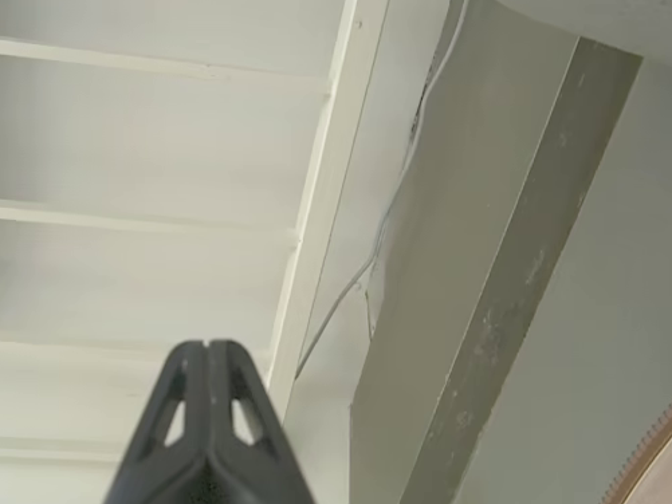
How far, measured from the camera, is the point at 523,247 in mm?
795

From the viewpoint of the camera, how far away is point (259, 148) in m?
1.08

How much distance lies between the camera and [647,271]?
2.252 ft

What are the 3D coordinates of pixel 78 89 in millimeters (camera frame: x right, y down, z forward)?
(-389, -252, 968)

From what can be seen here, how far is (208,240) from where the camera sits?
110.1 cm

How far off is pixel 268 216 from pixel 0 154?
45.1cm

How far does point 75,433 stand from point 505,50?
811 millimetres

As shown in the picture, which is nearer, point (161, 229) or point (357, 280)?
point (161, 229)

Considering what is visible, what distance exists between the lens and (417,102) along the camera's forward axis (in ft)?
3.49

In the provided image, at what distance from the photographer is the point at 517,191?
77.4cm

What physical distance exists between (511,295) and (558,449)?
17.8 cm

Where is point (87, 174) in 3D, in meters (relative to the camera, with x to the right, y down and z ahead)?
(-0.397, -0.128, 1.022)

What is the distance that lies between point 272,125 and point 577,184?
480 mm

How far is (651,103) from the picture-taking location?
2.332 ft

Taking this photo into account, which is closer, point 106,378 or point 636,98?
point 636,98

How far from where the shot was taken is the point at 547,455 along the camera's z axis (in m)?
0.78

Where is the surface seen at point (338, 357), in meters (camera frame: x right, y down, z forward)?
(0.005, 0.187, 1.180)

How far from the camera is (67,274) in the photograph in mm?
1054

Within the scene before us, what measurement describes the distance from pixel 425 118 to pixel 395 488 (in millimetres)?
536

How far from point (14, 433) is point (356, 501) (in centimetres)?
57.3

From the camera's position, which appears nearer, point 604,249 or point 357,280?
point 604,249
